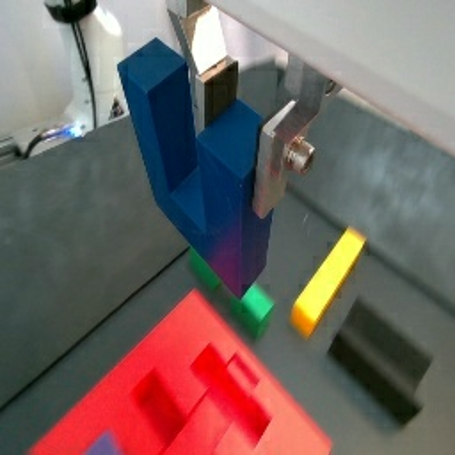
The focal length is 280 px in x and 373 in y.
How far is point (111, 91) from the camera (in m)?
0.544
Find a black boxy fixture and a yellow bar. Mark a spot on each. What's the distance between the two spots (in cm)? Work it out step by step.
Black boxy fixture: pixel (377, 340), depth ≈ 44.0 cm
Yellow bar: pixel (324, 285), depth ≈ 46.7 cm
Difference across the image ≈ 9.9 cm
Depth difference = 46.7 - 44.0 = 2.7 cm
Straight-line distance = √(difference across the image² + depth difference²) = √(9.9² + 2.7²) = 10.3 cm
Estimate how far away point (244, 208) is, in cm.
13.9
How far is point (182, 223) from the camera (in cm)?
21.4
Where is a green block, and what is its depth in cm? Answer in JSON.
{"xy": [253, 310], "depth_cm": 41.8}
